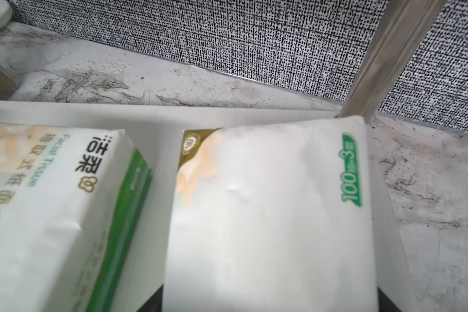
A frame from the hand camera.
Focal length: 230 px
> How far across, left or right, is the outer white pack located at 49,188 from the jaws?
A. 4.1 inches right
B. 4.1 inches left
B. 4.1 inches left
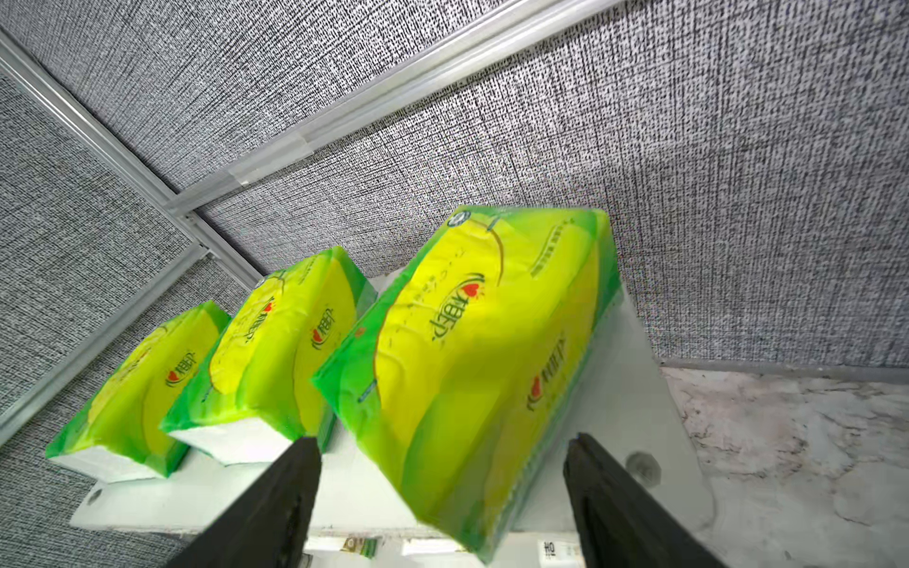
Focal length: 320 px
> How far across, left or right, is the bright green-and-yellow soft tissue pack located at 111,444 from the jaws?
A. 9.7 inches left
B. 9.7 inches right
A. 9.7 inches left
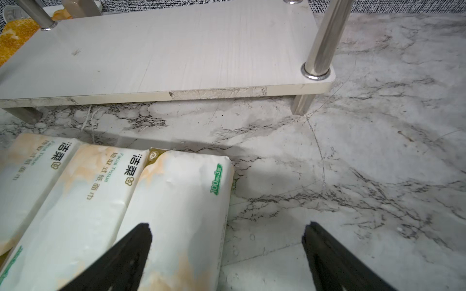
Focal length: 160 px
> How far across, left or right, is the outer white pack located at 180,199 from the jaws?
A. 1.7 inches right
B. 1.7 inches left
B. 1.7 inches left
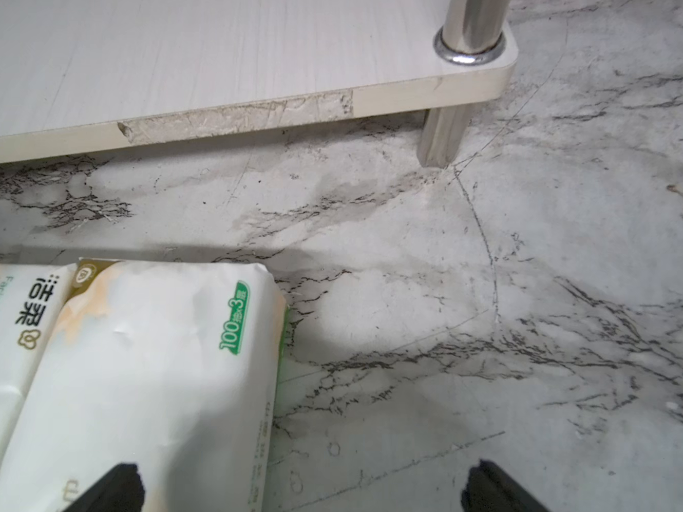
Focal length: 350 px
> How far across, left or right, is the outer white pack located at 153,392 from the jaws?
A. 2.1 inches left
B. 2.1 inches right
A. 2.1 inches left
